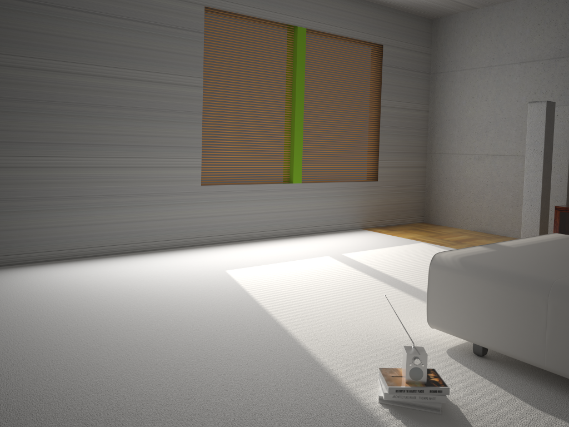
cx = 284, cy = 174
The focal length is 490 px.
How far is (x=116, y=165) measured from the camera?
15.8 ft

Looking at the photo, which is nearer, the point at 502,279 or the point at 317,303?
the point at 502,279

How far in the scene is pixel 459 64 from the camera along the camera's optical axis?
7.18 meters

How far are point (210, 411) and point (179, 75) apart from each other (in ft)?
12.4

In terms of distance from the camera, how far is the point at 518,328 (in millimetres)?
2402

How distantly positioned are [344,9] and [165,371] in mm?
5306

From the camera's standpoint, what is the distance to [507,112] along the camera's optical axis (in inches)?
260

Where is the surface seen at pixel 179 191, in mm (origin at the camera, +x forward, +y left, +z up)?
(5227, 1115, -185)

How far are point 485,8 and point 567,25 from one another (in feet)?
3.89

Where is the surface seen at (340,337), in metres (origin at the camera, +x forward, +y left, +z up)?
(2.89, -0.33, -0.96)

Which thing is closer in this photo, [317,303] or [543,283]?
[543,283]

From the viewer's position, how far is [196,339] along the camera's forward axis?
2798mm

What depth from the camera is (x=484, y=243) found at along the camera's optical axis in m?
6.04

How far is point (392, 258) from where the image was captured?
5.07 m

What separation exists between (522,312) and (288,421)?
1251 mm

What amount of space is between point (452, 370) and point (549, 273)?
2.25 feet

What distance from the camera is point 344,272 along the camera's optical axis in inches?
175

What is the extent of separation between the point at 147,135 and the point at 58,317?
90.2 inches

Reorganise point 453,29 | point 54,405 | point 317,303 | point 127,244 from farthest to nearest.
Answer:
point 453,29 → point 127,244 → point 317,303 → point 54,405

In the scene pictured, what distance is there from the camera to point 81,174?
4.62m

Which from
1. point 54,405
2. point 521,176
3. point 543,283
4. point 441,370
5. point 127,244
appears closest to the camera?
point 54,405

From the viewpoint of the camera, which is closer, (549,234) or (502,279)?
(502,279)

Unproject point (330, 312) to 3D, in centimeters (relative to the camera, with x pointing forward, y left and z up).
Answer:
(333, -31, -94)
